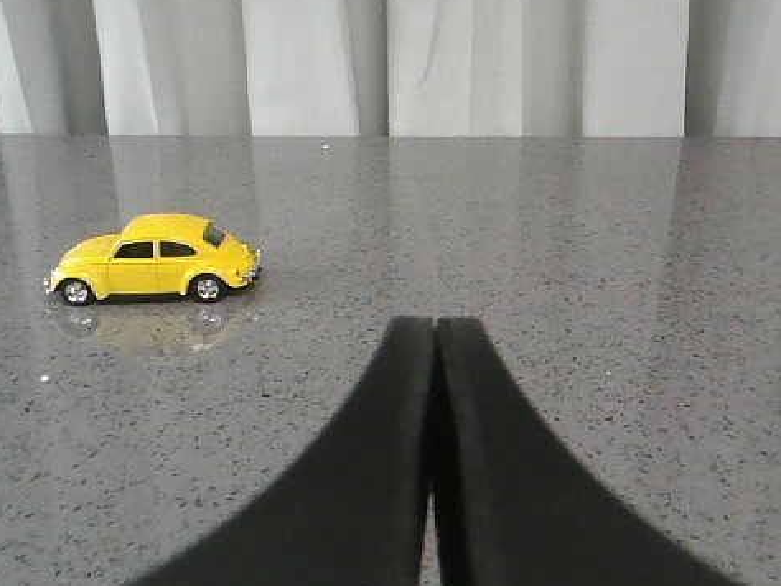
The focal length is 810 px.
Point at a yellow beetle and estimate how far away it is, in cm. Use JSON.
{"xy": [167, 252], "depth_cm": 43.7}
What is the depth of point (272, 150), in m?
0.718
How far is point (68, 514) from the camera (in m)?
0.286
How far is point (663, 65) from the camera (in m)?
0.739
